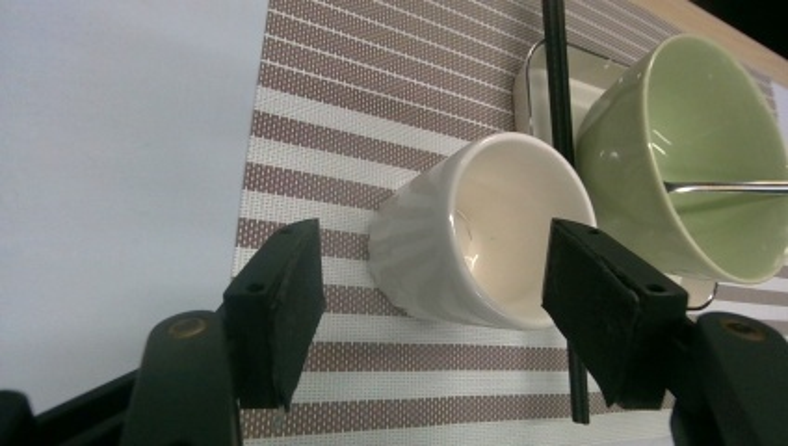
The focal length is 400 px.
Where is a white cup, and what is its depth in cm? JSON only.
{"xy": [485, 203], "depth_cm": 17.6}
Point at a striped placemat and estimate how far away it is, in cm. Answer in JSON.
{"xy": [387, 71], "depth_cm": 19.6}
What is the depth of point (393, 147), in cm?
19.0
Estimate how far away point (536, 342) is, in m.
0.21
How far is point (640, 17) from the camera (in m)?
0.30
